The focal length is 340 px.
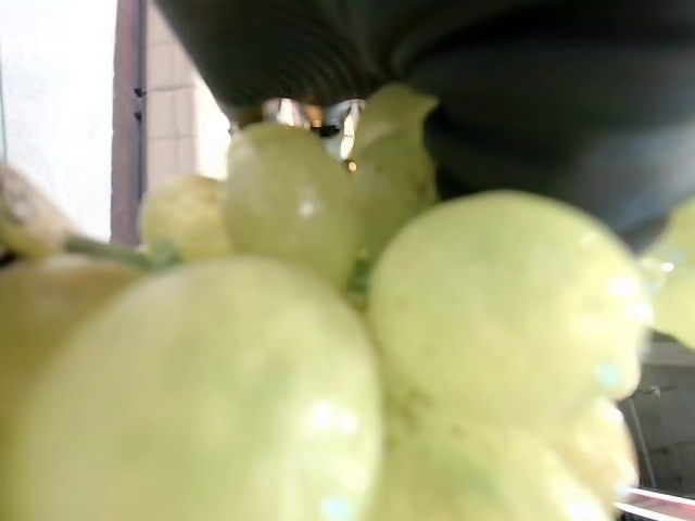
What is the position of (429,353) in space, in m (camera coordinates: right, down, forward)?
(0.014, 0.013, 0.063)

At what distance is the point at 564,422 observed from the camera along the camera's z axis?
0.177 feet

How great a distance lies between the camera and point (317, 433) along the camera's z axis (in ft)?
0.19

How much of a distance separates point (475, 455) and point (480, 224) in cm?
3.9

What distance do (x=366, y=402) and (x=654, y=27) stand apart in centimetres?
6.1

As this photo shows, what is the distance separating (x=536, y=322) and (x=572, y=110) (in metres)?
0.03

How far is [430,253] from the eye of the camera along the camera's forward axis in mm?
61

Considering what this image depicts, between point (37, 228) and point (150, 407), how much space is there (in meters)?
0.05

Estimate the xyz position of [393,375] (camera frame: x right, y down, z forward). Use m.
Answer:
(0.008, 0.018, 0.065)

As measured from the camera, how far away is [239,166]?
0.06 meters

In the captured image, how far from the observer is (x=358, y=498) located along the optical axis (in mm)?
60

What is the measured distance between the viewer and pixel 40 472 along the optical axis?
0.05 metres

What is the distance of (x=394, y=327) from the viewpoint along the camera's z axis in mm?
62

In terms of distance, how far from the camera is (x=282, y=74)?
0.07 meters

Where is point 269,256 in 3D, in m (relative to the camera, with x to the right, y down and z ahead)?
(-0.015, -0.004, 0.060)

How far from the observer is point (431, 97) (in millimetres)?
55

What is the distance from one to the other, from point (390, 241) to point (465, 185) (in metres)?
0.02

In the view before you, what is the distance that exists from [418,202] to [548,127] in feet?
0.07
